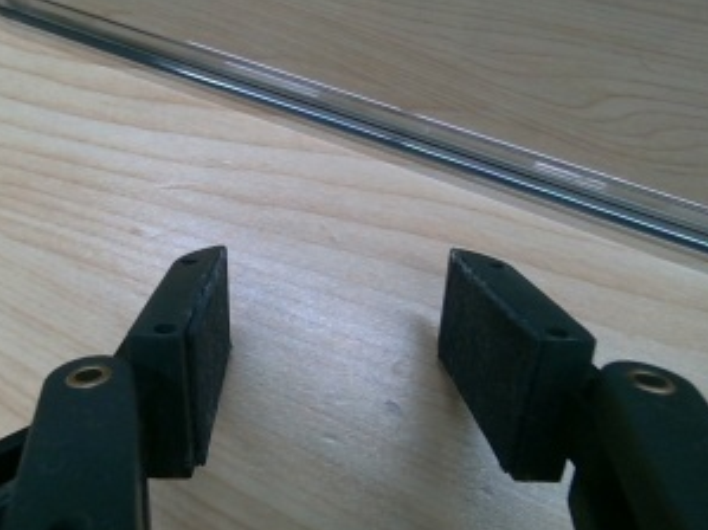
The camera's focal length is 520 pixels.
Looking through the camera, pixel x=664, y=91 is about 16 centimeters away.
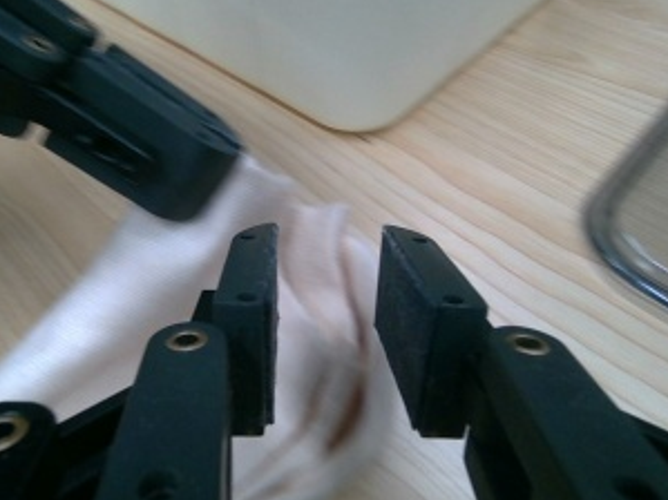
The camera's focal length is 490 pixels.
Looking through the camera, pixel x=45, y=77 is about 9 centimeters away.
